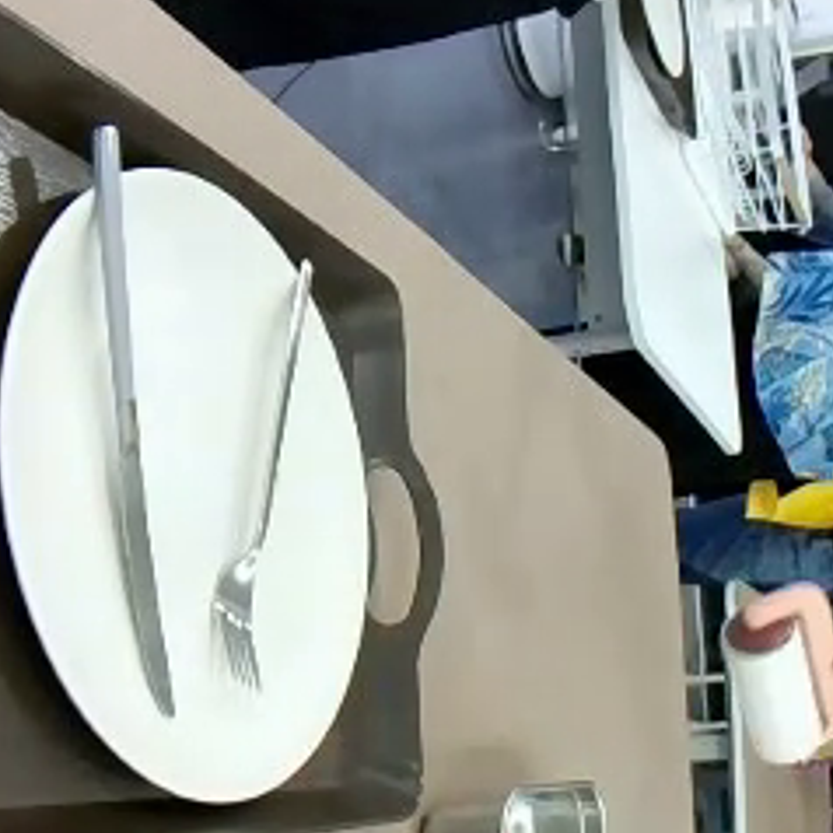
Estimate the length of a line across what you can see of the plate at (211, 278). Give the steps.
Physical span: about 25.0 cm
Edge pixels: (131, 173), (235, 798)
Span in the image = sqrt((235 - 131)^2 + (798 - 173)^2) = 634 px
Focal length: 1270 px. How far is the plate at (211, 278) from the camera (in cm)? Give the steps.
Distance from the camera = focal length * physical span / span in the image = 1270 * 25.0 / 634 = 50.1 cm
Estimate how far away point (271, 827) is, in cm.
51.7
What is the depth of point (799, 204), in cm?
204.4
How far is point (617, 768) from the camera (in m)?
1.044
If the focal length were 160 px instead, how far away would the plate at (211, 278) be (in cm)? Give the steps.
Distance from the camera = focal length * physical span / span in the image = 160 * 25.0 / 634 = 6.3 cm
